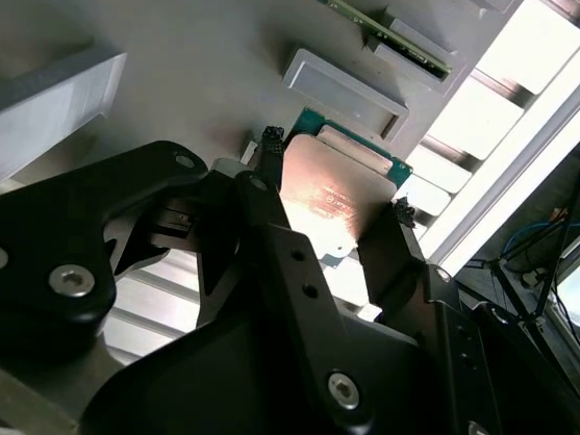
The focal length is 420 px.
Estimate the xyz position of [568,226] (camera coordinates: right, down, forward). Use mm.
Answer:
(708, 23, 1027)

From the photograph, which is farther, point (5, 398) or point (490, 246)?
point (490, 246)

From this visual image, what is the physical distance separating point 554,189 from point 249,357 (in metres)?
1.336

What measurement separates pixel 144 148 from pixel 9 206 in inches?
1.50

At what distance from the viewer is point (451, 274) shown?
0.840 ft

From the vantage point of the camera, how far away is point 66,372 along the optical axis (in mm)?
64

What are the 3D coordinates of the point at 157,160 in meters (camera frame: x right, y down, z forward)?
(-0.033, -0.014, 0.105)

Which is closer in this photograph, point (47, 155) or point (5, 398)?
point (5, 398)

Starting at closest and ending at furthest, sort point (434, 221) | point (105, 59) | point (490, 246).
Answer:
point (105, 59)
point (434, 221)
point (490, 246)

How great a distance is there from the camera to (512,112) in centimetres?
20.3

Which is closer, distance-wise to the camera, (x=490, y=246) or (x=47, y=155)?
(x=47, y=155)

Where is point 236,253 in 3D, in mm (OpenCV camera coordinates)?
(-13, 9, 99)

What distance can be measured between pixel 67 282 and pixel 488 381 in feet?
0.262

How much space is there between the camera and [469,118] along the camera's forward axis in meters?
0.205

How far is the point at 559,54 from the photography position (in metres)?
0.188

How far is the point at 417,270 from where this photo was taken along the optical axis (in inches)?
4.77

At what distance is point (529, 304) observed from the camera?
1109 millimetres

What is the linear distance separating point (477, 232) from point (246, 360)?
209 millimetres

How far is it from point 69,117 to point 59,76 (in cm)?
2.1

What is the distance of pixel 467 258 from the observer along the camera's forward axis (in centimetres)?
25.0

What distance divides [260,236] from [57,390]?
0.148ft

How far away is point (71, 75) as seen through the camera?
0.152 m

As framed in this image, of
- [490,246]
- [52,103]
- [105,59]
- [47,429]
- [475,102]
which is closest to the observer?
[47,429]
